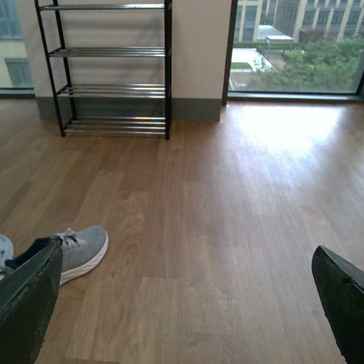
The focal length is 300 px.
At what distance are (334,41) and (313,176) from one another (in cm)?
111.9

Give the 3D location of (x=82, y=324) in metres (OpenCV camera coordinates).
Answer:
(-0.198, 0.283, 0.581)

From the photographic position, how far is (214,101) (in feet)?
5.038

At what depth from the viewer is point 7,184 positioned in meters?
0.991

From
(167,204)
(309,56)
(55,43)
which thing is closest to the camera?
(167,204)

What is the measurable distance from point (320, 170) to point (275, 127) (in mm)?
422

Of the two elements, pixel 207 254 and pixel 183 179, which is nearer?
pixel 207 254

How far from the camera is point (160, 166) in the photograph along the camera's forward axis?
3.740ft

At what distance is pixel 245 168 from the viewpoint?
1.138 metres

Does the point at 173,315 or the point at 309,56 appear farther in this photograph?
the point at 309,56

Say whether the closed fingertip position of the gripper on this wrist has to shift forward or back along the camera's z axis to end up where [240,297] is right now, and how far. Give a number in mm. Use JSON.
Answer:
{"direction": "forward", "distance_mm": 557}

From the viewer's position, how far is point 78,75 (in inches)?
57.42

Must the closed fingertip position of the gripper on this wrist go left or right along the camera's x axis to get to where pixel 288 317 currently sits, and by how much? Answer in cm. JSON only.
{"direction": "right", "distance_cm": 21.5}

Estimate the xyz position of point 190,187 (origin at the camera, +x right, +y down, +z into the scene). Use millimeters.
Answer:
(28, 19, 1016)

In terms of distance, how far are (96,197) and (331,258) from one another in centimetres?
91.2

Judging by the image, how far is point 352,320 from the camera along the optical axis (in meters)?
0.083

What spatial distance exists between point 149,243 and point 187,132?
2.483ft

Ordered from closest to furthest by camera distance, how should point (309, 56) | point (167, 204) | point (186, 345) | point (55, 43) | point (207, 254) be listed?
point (186, 345) → point (207, 254) → point (167, 204) → point (55, 43) → point (309, 56)

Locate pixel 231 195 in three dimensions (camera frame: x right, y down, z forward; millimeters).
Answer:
(158, 43, 982)

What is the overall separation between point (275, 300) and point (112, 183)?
625 mm

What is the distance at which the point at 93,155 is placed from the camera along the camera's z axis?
120.1 centimetres

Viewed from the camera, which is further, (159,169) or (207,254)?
(159,169)

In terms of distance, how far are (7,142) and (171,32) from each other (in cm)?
85.2

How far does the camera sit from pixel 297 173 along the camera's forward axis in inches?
43.95

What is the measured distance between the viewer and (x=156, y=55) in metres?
1.279

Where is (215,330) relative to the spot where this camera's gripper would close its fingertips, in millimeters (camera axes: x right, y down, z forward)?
(63, 267, 489)

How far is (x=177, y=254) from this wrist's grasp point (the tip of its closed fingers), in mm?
672
